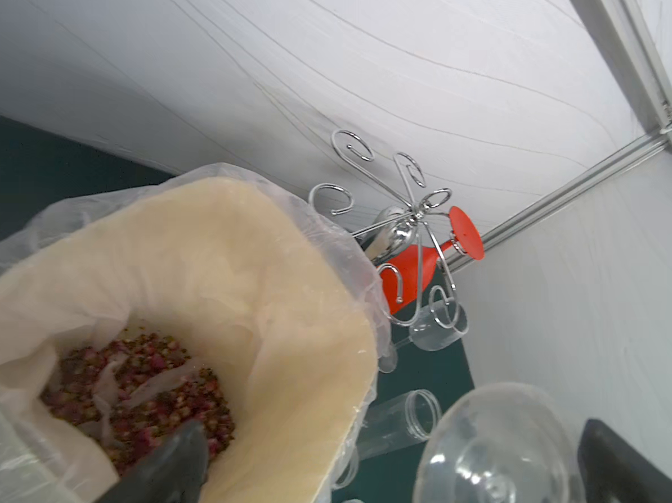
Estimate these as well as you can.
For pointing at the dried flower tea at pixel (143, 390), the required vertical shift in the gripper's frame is down.
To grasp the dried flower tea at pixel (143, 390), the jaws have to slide left.
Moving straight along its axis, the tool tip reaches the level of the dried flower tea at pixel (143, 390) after 21.6 cm.
